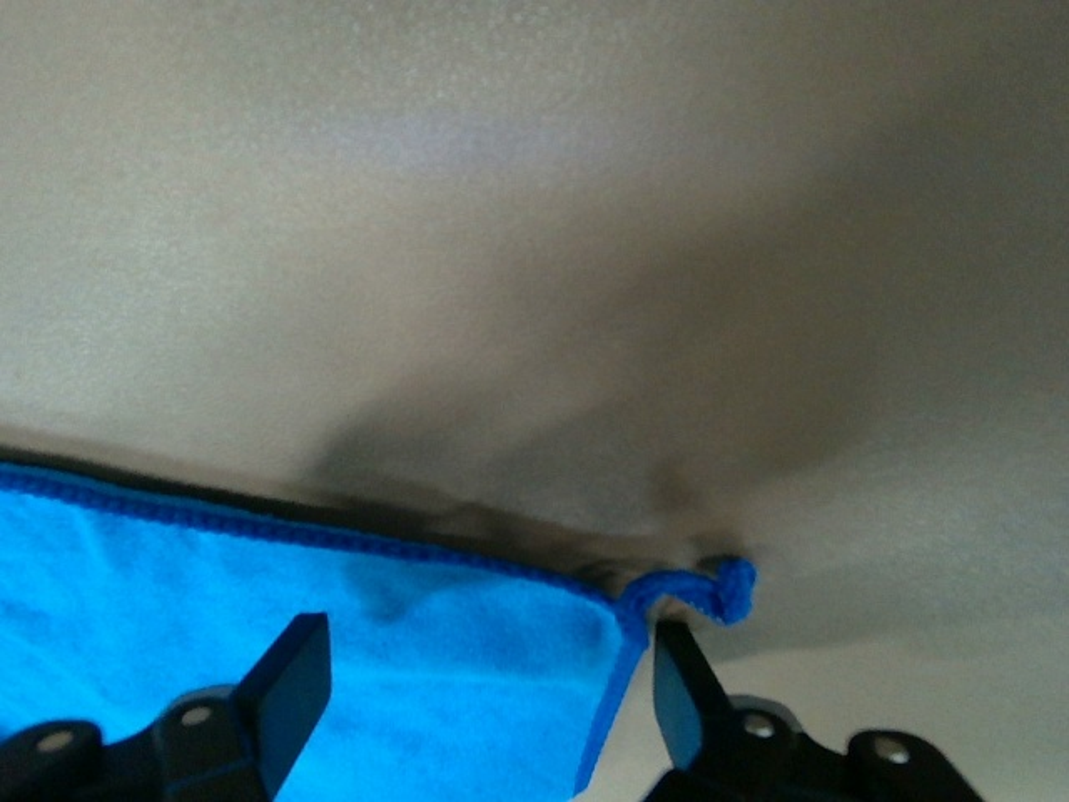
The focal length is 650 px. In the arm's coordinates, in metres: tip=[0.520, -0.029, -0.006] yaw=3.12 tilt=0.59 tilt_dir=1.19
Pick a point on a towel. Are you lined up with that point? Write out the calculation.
Towel: pixel (485, 669)
Going straight down, the gripper lands at: (496, 638)
Error right in the picture ≈ -0.004 m
Error up in the picture ≈ -0.012 m
Picture right, in the arm's axes = (cos(yaw), sin(yaw)) = (cos(3.12), sin(3.12)) = (-1.000, 0.022)
Picture up, in the arm's axes = (-sin(yaw), cos(yaw)) = (-0.022, -1.000)
Move = error right × picture right + error up × picture up = -0.004 × (-1.000, 0.022) + (-0.012) × (-0.022, -1.000) = (0.004, 0.012) m
New position = tip + move = (0.520, -0.029) + (0.004, 0.012) = (0.524, -0.017) m
Distance to move = √(0.004² + 0.012²) = 0.013 m
Lined up (within 0.02 m)? 0.013 < 0.02, so yes
